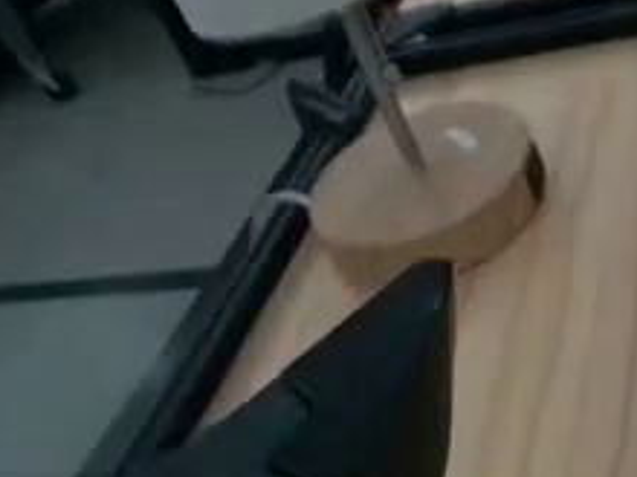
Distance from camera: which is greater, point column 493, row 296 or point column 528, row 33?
I think point column 528, row 33.

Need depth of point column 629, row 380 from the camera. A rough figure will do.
Looks like 41 cm.

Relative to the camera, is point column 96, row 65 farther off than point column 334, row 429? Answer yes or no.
Yes.

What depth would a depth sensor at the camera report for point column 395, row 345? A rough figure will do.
Somewhere near 8 cm.

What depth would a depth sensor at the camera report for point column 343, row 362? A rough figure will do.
Maybe 8 cm.

